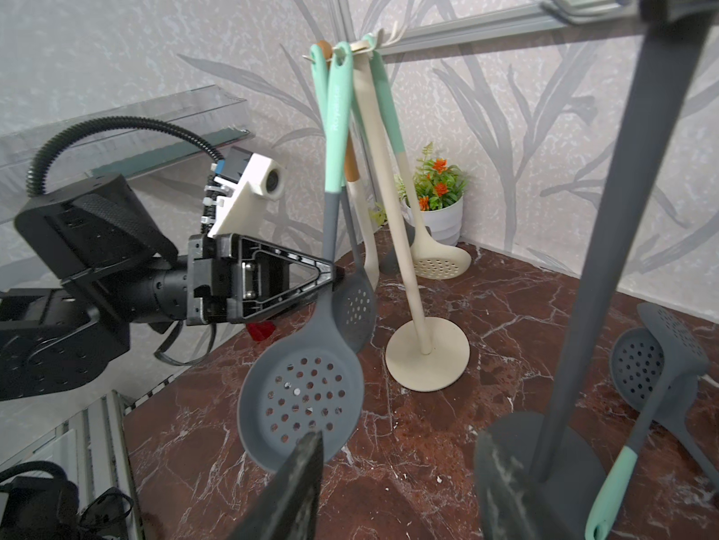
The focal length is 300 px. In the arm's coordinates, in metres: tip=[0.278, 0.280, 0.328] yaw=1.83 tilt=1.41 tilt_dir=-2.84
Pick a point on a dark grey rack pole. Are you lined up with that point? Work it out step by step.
Dark grey rack pole: pixel (674, 42)
Where the gripper would land if lowered vertically: below the picture
Offset right in the picture ≈ 0.115 m
Offset up in the picture ≈ 0.086 m
Picture right, in the arm's axes = (cos(yaw), sin(yaw)) = (cos(1.83), sin(1.83)) = (-0.256, 0.967)
Picture up, in the arm's axes = (-sin(yaw), cos(yaw)) = (-0.967, -0.256)
Move = offset right * picture right + offset up * picture up = 0.115 * (-0.256, 0.967) + 0.086 * (-0.967, -0.256) = (-0.113, 0.089) m
Target = tip + move = (0.278, 0.280) + (-0.113, 0.089) = (0.165, 0.369) m
Length of the move = sqrt((-0.113)^2 + 0.089^2) = 0.144 m
Lined up (within 0.02 m)? 0.144 >= 0.02, so no
